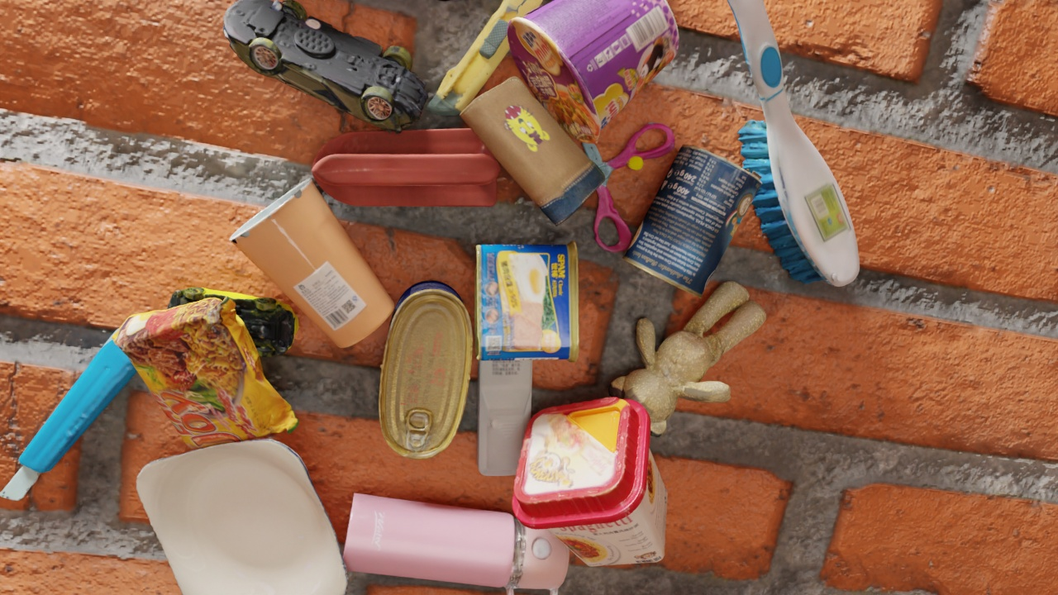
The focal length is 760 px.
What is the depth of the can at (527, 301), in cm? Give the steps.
Edge pixels: (528, 244), (528, 359)
Actual size ≈ 9.7 cm
Apparent size = 359 - 244 = 115 px
Depth = focal length * actual size / apparent size = 760 * 9.7 / 115 = 64.1 cm
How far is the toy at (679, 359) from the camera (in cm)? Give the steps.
Edge pixels: (613, 393), (766, 315)
Actual size ≈ 15.4 cm
Apparent size = sqrt((766 - 613)^2 + (393 - 315)^2) = 172 px
Depth = focal length * actual size / apparent size = 760 * 15.4 / 172 = 68.0 cm
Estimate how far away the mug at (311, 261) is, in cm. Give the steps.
Edge pixels: (269, 205), (367, 337)
Actual size ≈ 13.2 cm
Apparent size = sqrt((367 - 269)^2 + (337 - 205)^2) = 164 px
Depth = focal length * actual size / apparent size = 760 * 13.2 / 164 = 61.2 cm
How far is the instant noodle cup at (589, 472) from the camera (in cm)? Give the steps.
Edge pixels: (594, 399), (593, 566)
Actual size ≈ 14.4 cm
Apparent size = sqrt((594 - 593)^2 + (566 - 399)^2) = 167 px
Depth = focal length * actual size / apparent size = 760 * 14.4 / 167 = 65.5 cm
